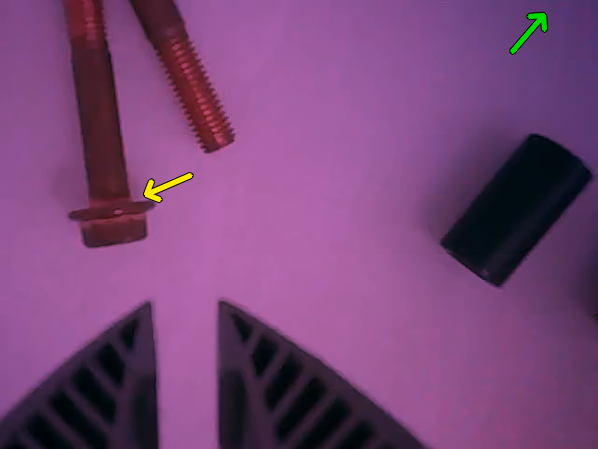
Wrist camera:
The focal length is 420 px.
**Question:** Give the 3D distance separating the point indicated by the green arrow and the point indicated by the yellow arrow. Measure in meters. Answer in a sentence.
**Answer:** As the crow flies, the point indicated by the green arrow to the point indicated by the yellow arrow is 0.251 m.

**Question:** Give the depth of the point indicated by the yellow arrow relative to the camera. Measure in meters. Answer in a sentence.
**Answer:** In this image, the depth of the point indicated by the yellow arrow is roughly 0.228 m.

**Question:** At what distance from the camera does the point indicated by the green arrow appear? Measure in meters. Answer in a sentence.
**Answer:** Looking through the camera, the point indicated by the green arrow is about 0.248 m away.

